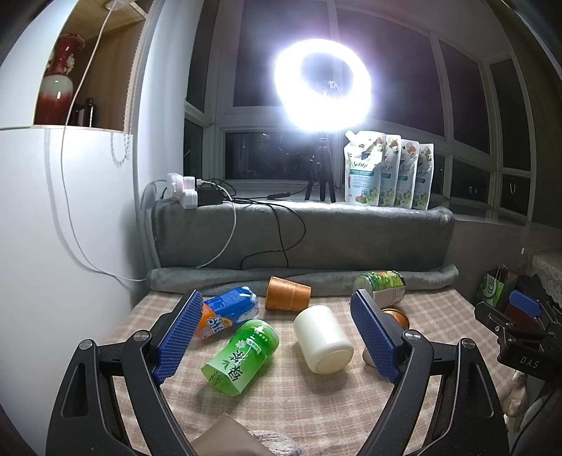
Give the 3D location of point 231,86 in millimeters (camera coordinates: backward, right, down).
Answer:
(-1012, -254, -833)

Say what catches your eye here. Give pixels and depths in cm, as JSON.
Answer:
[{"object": "orange-blue bottle", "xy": [224, 312], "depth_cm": 34.2}, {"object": "green tea bottle", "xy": [242, 354], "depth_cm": 24.4}, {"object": "power strip", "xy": [185, 191], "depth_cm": 45.2}, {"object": "white cup", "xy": [323, 339], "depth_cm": 26.8}]

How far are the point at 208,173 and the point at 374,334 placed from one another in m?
1.194

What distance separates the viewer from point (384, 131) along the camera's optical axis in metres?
1.095

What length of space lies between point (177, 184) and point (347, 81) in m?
0.553

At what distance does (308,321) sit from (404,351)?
0.259 metres

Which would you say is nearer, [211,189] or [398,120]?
[211,189]

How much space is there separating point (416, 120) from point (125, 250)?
5.434ft

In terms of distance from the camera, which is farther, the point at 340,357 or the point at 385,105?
the point at 385,105

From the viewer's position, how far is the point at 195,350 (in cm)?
30.5

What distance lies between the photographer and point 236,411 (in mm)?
203

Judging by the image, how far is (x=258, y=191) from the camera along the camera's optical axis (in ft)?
4.016

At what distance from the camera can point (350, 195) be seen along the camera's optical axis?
606 mm

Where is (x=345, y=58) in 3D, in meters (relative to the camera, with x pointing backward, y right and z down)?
(-0.436, 0.195, -0.488)

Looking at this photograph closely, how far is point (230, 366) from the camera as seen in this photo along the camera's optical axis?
22.3 centimetres

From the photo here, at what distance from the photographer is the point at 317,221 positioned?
47.8 centimetres

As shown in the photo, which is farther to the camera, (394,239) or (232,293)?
(394,239)

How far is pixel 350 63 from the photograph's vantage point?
17.39 inches
